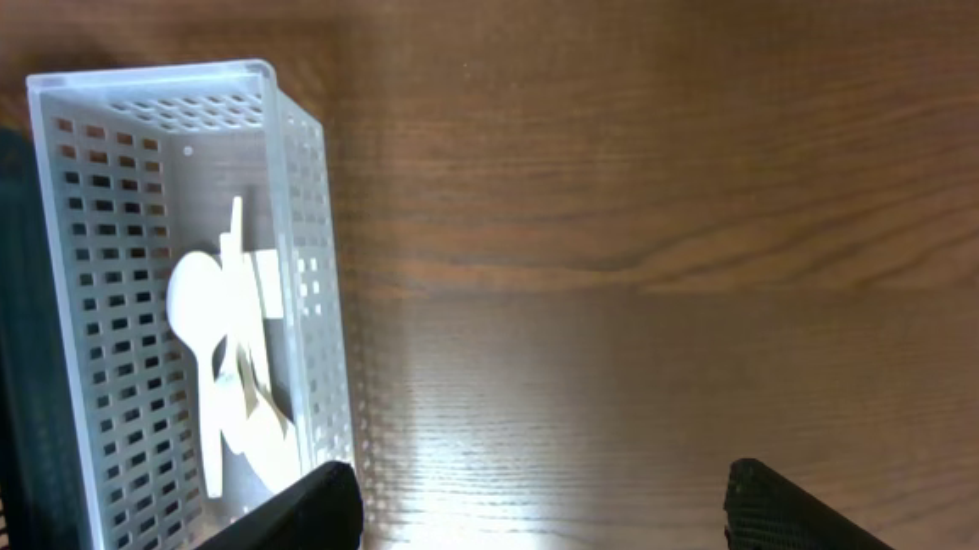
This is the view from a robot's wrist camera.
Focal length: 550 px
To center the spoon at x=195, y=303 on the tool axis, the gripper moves 9 inches left and 3 inches down.
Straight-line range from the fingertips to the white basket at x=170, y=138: 15 inches.
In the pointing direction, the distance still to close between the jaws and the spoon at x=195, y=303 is 10 inches.
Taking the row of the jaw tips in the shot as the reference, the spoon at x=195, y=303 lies above it.
